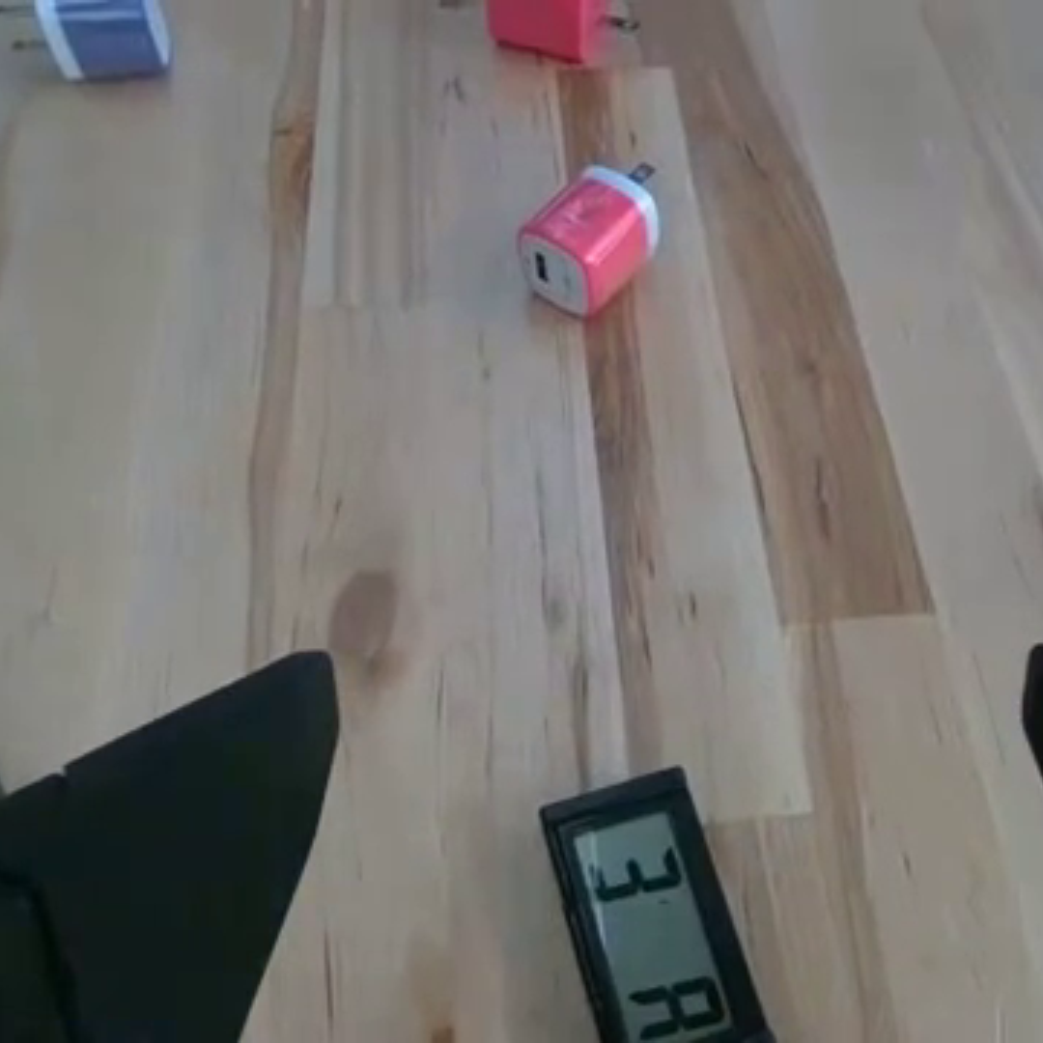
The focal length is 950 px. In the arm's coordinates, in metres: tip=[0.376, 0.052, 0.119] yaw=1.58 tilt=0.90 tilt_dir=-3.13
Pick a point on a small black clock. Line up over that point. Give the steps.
Small black clock: at (667, 980)
Going straight down, the gripper lands at: (662, 874)
Offset right in the image: about 0.001 m
Offset up in the image: about -0.021 m
Image right, in the arm's axes = (cos(yaw), sin(yaw)) = (cos(1.58), sin(1.58)) = (-0.009, 1.000)
Image up, in the arm's axes = (-sin(yaw), cos(yaw)) = (-1.000, -0.009)
Move = offset right * image right + offset up * image up = 0.001 * (-0.009, 1.000) + (-0.021) * (-1.000, -0.009) = (0.021, 0.001) m
Target = tip + move = (0.376, 0.052) + (0.021, 0.001) = (0.397, 0.053) m
Length of the move = sqrt(0.021^2 + 0.001^2) = 0.021 m
Already lined up (within 0.02 m)? 0.021 >= 0.02, so no
